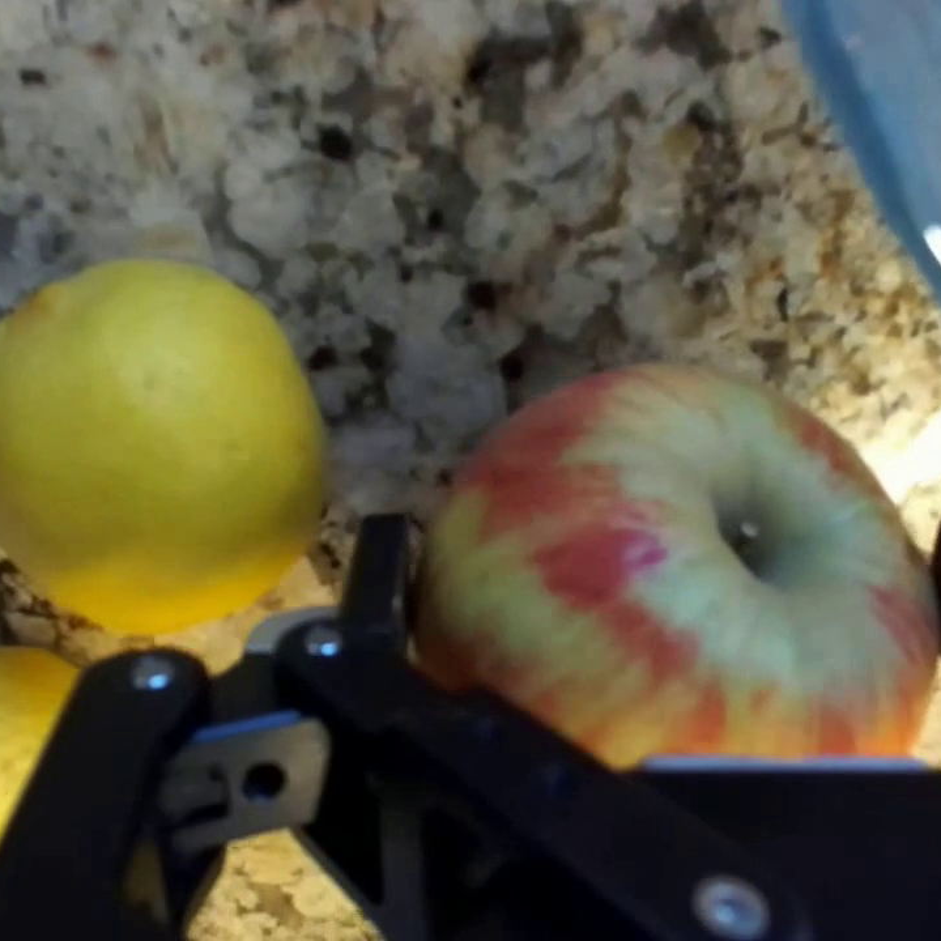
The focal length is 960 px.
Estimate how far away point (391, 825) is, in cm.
9.8
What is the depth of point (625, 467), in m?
0.133
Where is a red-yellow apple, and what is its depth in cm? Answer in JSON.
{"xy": [621, 562], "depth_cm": 12.3}
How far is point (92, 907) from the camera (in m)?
0.077
